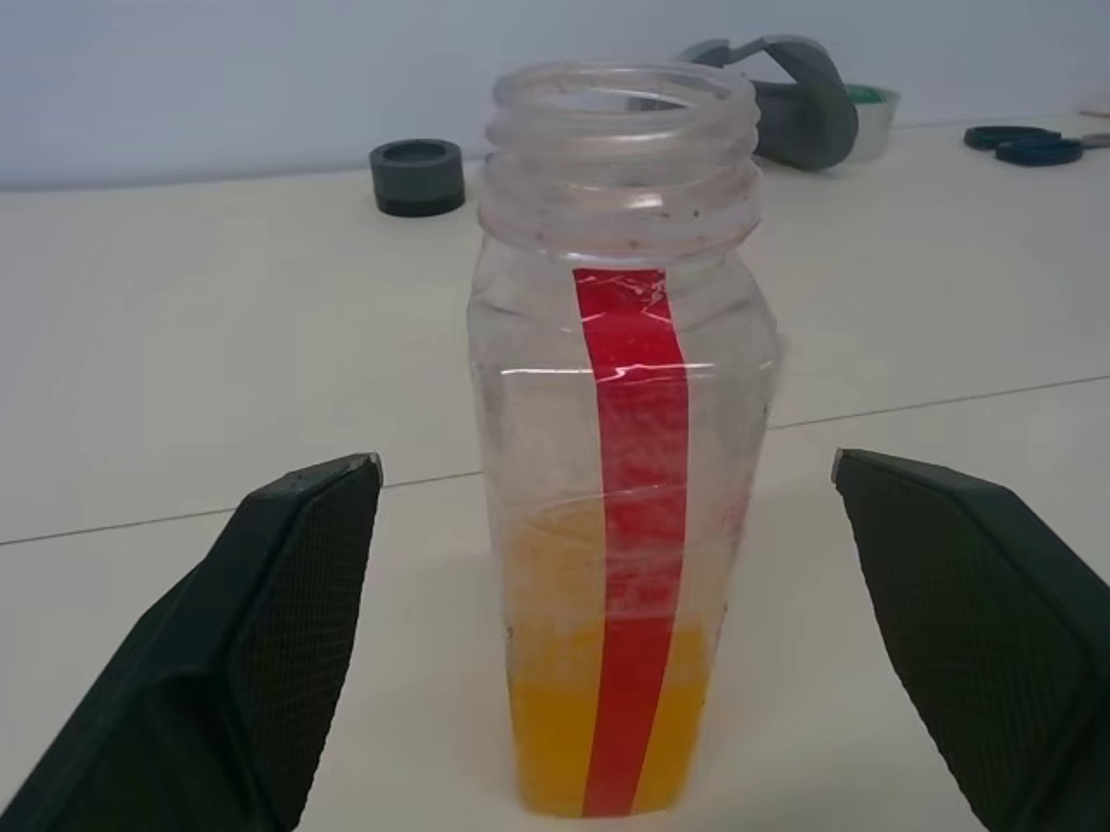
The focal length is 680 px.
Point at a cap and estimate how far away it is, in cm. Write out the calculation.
Pixel: (418, 172)
Edges: (373, 177), (462, 177)
Apparent size = 462 − 373 = 89 px
Actual size ≈ 5.8 cm
Depth = focal length × actual size ÷ apparent size = 680 × 5.8 ÷ 89 = 44.3 cm
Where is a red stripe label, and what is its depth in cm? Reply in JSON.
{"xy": [637, 363], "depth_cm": 9.2}
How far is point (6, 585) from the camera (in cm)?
21.2
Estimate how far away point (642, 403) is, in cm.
9.3
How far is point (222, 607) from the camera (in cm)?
6.1
